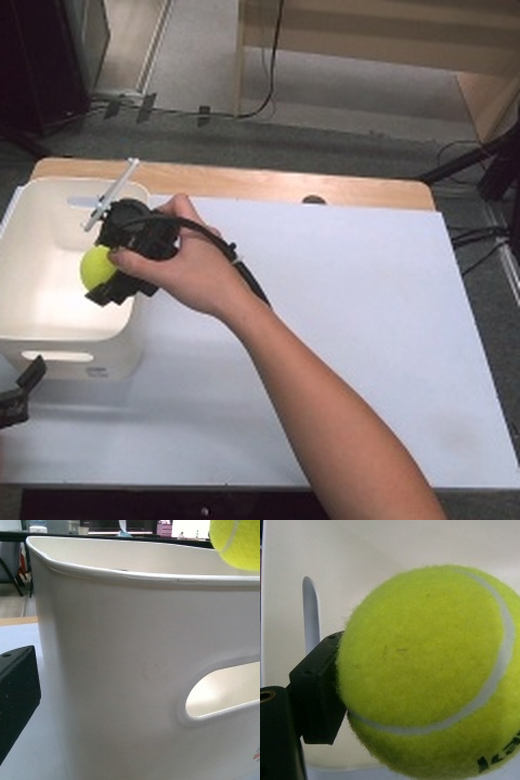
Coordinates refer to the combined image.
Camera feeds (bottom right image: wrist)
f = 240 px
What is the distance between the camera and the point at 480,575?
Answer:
6.9 centimeters.
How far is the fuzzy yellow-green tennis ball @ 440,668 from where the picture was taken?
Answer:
6.0 centimeters.
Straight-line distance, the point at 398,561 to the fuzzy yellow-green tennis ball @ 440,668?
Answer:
21.6 centimeters.
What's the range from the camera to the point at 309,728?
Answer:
8.1 centimeters.
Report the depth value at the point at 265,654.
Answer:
12.2 centimeters.
